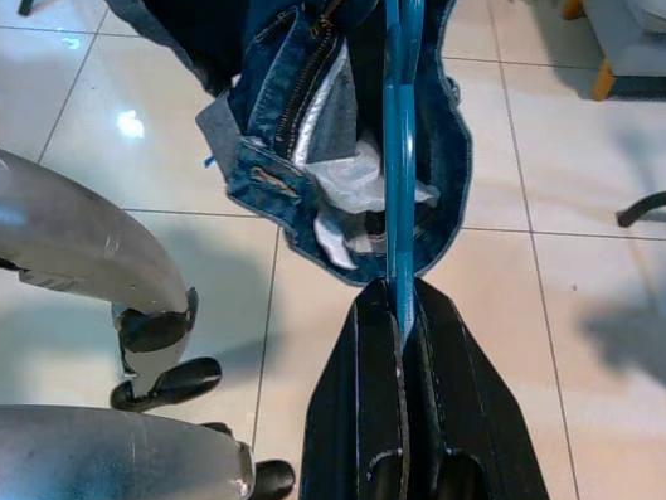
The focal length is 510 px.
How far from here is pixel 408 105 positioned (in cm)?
10.4

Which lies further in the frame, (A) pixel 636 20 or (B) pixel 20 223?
(A) pixel 636 20

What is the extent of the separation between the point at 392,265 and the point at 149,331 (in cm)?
54.6

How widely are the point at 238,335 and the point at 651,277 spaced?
2.683ft

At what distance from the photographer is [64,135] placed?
118.9 centimetres

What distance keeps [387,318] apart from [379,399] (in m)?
0.018

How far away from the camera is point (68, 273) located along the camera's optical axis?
1.504 feet

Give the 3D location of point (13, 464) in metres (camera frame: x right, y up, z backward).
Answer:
(-0.188, -0.126, -0.317)

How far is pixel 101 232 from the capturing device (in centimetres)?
45.7

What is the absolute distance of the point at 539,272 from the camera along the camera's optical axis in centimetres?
100.5

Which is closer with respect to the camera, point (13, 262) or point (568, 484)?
point (13, 262)

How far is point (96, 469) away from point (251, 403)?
0.529 m

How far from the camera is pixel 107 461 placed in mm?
372

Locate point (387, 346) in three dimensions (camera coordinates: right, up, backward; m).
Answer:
(0.009, -0.015, -0.081)

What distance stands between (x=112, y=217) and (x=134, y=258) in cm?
4.5

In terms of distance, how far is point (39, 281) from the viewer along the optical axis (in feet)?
1.523

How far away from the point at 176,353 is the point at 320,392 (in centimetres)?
62.3

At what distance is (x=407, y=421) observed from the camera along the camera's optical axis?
7.0 cm

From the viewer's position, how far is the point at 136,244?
49.7 cm

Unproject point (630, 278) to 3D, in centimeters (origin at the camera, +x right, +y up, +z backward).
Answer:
(59.5, -5.8, -99.9)

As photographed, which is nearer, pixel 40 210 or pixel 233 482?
pixel 40 210

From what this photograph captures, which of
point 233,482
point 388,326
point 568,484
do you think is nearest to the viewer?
point 388,326

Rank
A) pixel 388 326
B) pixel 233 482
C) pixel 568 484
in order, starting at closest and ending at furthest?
1. pixel 388 326
2. pixel 233 482
3. pixel 568 484
